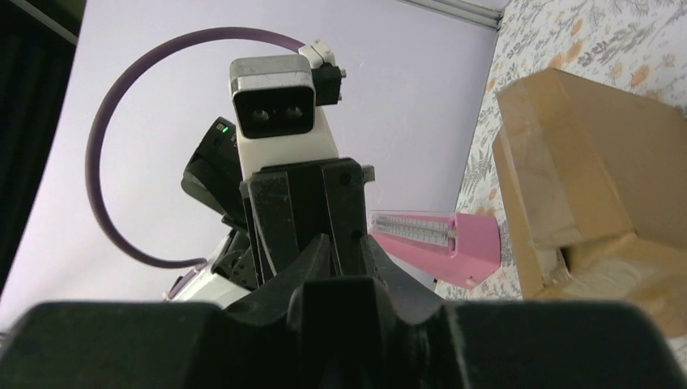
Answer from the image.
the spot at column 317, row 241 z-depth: 0.133 metres.
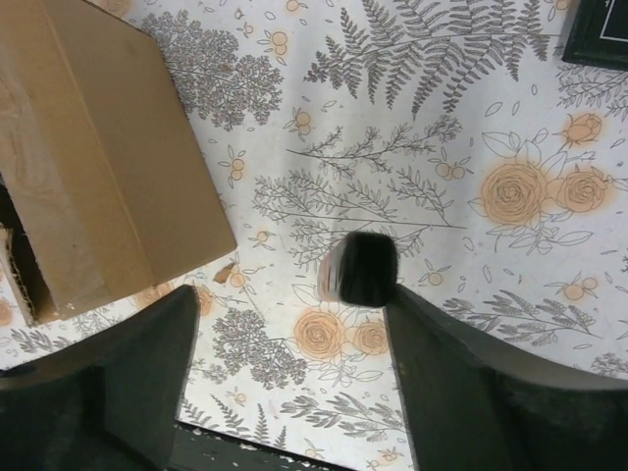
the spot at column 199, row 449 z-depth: 0.371 metres.
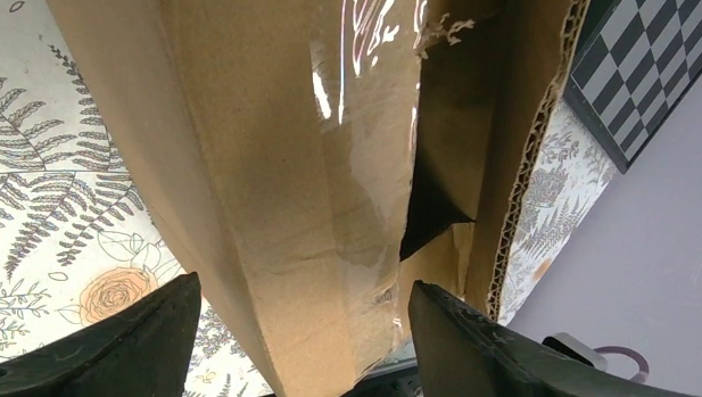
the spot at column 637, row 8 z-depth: 0.411 metres.
